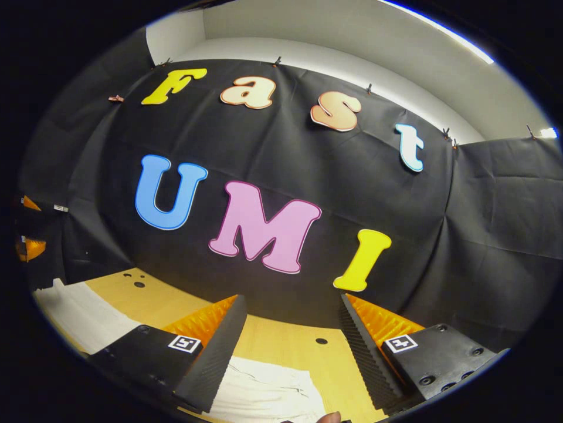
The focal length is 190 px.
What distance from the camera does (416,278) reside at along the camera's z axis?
70.1 centimetres

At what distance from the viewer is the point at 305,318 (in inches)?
28.76

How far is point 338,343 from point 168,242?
881 millimetres

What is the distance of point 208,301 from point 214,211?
489 mm

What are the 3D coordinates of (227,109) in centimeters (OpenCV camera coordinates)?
(-22.9, -47.5, 64.9)

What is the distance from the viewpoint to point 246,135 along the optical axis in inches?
25.81

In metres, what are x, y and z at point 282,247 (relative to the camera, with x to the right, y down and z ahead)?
(0.003, 0.146, 0.674)

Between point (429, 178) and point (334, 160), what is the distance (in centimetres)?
53.0

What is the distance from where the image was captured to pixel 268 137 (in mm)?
658

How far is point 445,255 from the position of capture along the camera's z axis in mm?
673

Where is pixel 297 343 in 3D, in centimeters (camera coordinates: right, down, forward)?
(5.5, 60.4, 58.2)

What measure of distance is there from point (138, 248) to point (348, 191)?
970mm

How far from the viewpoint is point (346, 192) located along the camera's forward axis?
67.6 cm

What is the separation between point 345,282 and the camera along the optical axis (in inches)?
27.57

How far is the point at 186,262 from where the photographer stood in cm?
69.4

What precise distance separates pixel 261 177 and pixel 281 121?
26.7 cm

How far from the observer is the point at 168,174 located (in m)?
0.646

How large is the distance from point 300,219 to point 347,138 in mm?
417
